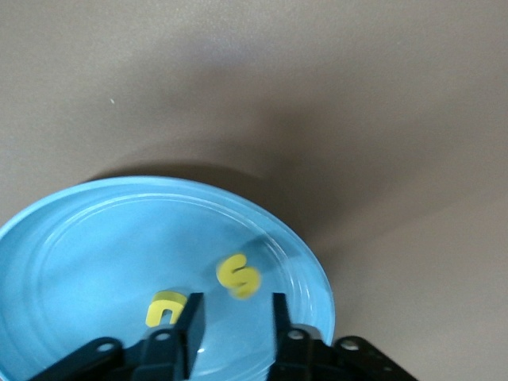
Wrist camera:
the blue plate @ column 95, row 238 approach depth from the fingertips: 0.5 cm
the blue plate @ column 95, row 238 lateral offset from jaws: Left by 7.7 cm
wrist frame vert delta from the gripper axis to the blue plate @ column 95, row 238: Up by 3.8 cm
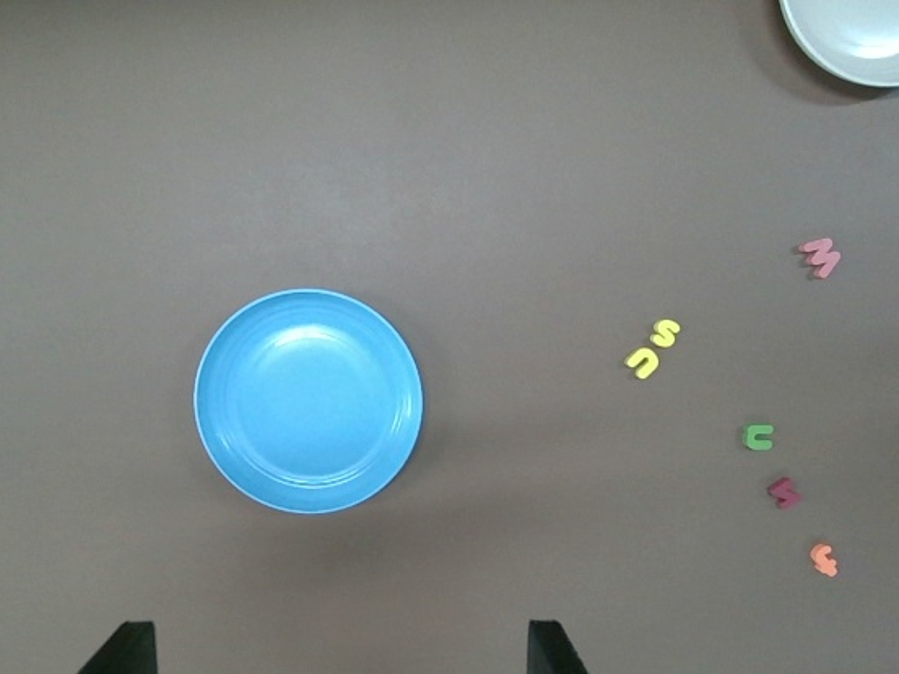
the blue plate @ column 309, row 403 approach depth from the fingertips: 40.2 cm
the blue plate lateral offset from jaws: Left by 5.6 cm
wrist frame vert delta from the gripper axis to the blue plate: Up by 2.1 cm
